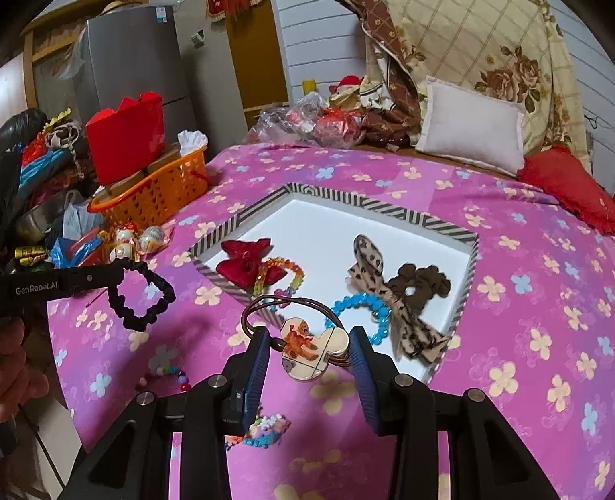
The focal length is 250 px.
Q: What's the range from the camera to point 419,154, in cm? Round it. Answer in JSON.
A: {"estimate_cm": 76}
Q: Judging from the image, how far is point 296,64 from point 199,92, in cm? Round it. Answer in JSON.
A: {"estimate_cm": 76}
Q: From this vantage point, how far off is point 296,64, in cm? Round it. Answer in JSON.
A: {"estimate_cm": 102}
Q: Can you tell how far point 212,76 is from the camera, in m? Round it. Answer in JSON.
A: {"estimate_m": 1.22}
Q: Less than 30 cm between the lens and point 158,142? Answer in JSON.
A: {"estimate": false}
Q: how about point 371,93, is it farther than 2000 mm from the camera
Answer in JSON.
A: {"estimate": false}
